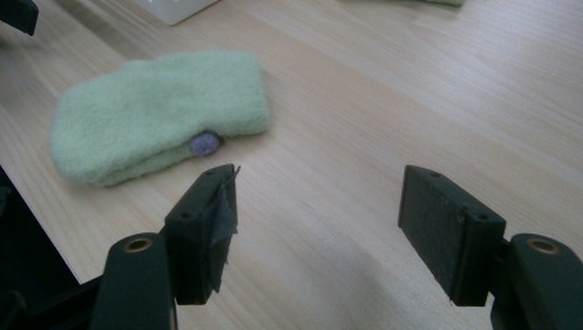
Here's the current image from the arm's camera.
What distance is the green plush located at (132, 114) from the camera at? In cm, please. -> 15.1 cm or so.
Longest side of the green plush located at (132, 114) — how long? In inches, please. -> Approximately 4.6 in.
